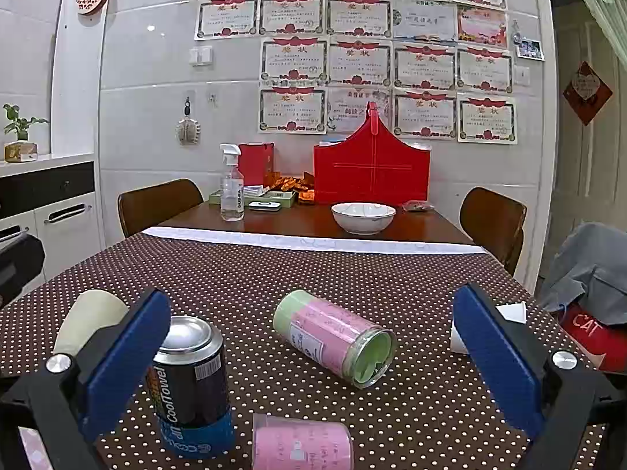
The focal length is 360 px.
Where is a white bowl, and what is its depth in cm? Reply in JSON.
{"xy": [356, 217], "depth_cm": 88.5}
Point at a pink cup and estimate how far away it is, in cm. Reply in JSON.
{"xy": [298, 457], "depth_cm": 18.5}
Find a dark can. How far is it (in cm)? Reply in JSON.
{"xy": [188, 387], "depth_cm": 21.0}
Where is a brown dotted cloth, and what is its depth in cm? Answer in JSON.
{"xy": [436, 450], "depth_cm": 23.3}
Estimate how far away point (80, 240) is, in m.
1.422
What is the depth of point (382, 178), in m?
1.256
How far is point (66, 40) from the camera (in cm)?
145.8
